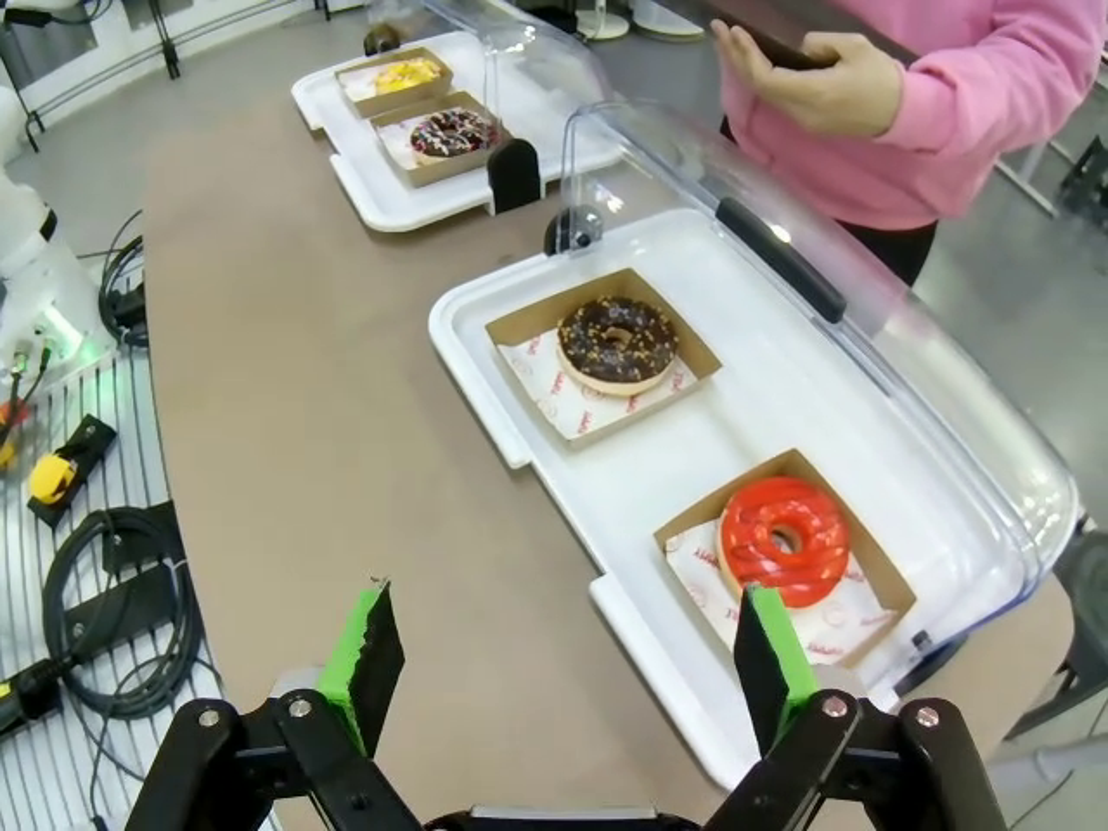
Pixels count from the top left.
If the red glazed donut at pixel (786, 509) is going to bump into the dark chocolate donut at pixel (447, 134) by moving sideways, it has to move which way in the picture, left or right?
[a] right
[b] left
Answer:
b
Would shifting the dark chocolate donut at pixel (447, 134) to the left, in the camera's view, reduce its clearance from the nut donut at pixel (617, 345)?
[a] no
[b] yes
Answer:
a
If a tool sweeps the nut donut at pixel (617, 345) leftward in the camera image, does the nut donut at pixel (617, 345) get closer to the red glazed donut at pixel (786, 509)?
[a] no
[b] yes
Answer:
a
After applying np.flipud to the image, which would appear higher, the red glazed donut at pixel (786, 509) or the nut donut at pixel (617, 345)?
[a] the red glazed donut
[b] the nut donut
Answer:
a
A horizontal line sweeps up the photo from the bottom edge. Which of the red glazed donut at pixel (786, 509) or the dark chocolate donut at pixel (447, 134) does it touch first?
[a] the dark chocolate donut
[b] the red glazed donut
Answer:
b
